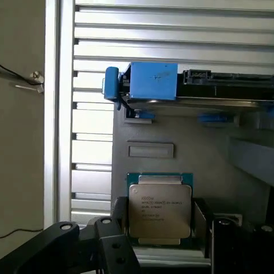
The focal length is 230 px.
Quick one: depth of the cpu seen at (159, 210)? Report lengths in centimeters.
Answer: Roughly 14.1 centimeters.
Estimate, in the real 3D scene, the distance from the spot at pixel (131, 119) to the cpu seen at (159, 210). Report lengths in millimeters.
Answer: Roughly 121 millimeters.
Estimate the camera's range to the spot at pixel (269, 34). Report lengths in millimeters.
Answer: Roughly 269 millimeters.
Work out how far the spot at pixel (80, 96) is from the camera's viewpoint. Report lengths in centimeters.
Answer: Roughly 28.6 centimeters.
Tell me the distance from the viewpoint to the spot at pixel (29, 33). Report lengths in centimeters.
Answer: Roughly 109.7 centimeters.
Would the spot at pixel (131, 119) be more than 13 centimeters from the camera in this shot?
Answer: Yes.
